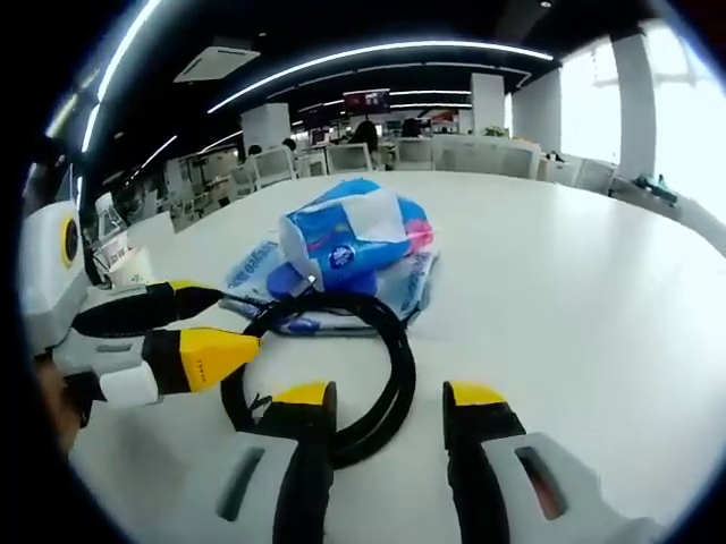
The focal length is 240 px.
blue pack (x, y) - (353, 231)
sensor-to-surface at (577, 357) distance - 13.2cm
